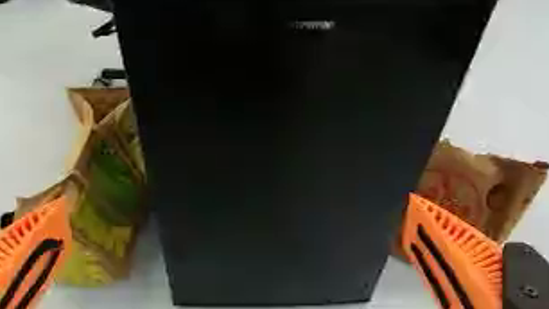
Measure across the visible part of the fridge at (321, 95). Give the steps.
Real size ≈ 44.6 cm
Edges: (131, 95), (456, 95)
Size in the image = 456 - 131 = 325 px
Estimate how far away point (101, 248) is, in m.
1.005
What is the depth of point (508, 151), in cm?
134.9
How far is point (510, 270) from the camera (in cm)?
13.0
